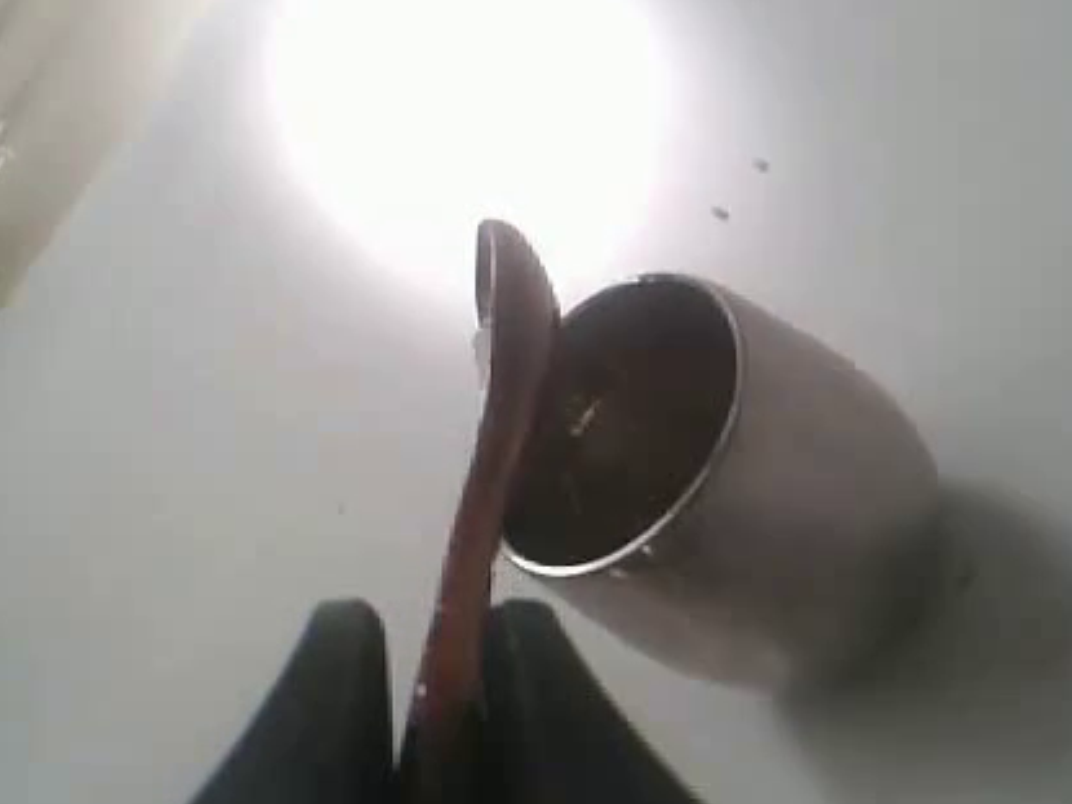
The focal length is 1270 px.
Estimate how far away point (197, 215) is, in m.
0.719
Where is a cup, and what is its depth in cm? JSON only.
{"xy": [711, 471], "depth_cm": 21.9}
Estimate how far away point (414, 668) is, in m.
0.103
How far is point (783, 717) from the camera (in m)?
0.272
